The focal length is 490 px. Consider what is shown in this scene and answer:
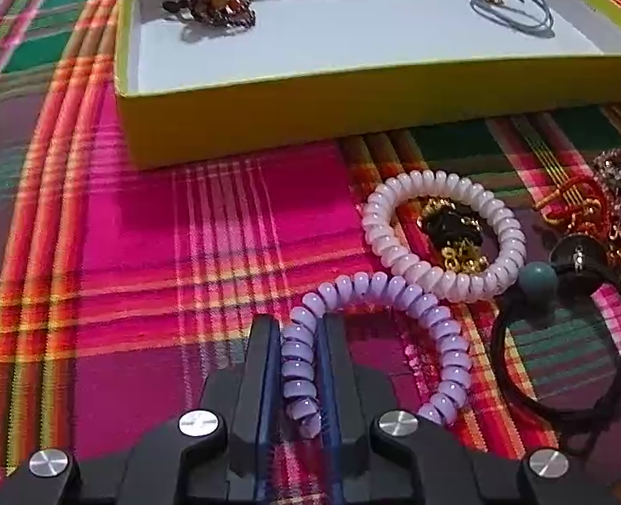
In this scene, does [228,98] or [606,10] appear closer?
[228,98]

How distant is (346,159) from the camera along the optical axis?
0.182 m

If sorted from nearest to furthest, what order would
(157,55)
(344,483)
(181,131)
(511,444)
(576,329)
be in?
(344,483), (511,444), (576,329), (181,131), (157,55)

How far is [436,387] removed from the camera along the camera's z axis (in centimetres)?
13.0

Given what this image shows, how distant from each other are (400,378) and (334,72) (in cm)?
10.1

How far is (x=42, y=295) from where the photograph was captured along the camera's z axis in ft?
0.460

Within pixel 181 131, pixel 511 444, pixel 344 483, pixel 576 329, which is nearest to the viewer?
pixel 344 483

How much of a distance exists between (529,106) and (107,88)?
0.196m

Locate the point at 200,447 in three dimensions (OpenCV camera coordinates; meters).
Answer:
(-0.017, 0.032, 0.073)

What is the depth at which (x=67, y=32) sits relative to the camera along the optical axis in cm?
23.9

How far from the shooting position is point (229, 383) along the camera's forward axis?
3.63 inches

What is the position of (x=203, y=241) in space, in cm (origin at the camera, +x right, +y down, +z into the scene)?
(-3.5, -0.3, 15.7)

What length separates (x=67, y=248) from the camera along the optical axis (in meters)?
0.152

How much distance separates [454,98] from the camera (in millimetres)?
184

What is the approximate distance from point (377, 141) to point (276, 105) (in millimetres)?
46

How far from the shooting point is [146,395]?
0.125 meters

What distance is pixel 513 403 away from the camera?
12.6 cm

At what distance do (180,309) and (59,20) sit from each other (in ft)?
0.735

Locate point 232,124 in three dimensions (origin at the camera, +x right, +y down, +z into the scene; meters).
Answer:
(-0.028, -0.045, 0.166)

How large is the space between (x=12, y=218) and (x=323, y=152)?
0.401 feet

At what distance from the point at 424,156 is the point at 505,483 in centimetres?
14.1

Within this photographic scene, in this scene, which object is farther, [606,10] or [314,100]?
[606,10]
